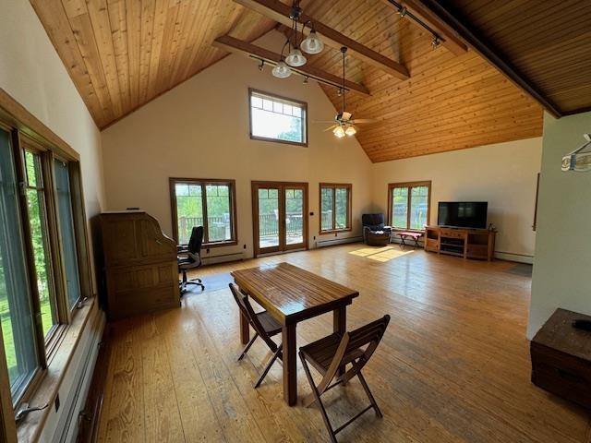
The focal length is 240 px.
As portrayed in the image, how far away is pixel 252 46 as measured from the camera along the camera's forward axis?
4500mm

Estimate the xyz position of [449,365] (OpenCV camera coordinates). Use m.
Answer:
(1.36, 1.27, 2.17)

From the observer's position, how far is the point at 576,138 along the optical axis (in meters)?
2.06

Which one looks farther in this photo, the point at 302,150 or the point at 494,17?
the point at 302,150

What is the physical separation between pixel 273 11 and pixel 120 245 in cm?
371

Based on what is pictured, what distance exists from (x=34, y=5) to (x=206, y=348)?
2.84 m

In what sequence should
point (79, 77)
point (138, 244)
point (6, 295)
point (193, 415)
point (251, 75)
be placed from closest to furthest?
point (6, 295) → point (193, 415) → point (79, 77) → point (138, 244) → point (251, 75)

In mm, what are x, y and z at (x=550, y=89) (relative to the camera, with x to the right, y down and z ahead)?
(1888, -980, 1811)

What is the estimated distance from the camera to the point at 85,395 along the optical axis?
1.82 meters

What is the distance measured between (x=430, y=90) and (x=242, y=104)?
414cm

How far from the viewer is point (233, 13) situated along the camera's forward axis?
11.5ft

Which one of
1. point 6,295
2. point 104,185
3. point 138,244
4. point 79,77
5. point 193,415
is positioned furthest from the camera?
point 104,185

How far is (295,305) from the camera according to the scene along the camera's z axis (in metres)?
1.70

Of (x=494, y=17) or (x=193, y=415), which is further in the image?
(x=193, y=415)

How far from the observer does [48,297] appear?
1.73m

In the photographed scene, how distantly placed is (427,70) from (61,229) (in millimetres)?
6178

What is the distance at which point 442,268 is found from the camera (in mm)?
5164

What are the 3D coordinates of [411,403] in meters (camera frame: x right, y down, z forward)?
(0.84, 1.31, 1.76)

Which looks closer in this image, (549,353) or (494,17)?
(494,17)

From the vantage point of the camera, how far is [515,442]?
4.83 feet

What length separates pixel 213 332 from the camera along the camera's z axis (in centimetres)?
276

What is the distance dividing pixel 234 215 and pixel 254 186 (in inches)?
34.4

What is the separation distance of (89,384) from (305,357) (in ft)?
5.83
